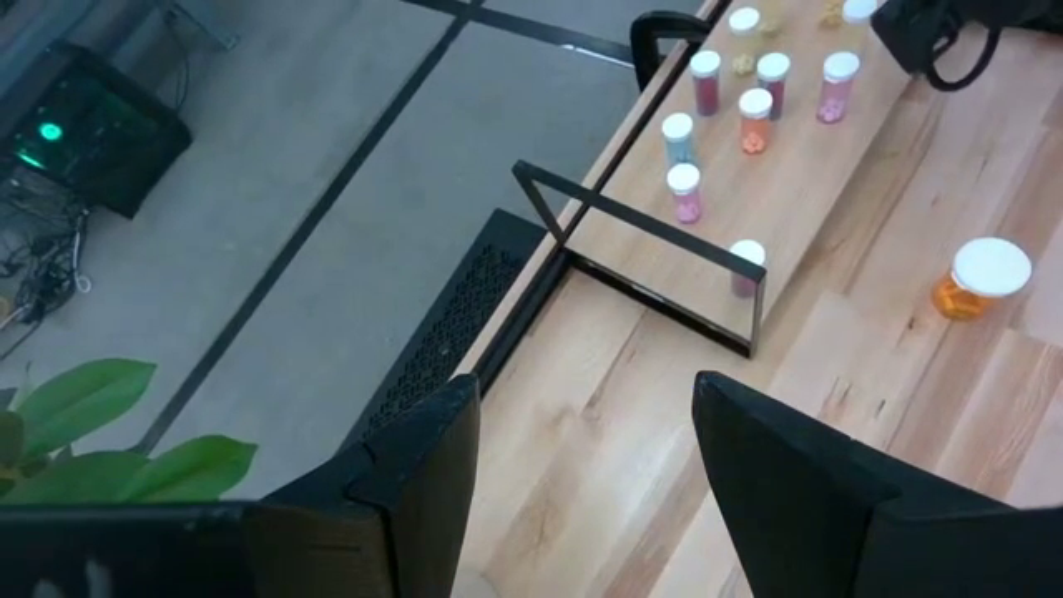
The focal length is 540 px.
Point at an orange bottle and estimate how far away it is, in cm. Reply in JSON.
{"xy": [990, 273], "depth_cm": 38.7}
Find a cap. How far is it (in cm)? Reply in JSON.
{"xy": [842, 60], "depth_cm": 44.2}
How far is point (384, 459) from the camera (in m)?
0.07
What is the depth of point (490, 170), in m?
1.75
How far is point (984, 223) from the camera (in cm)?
46.2
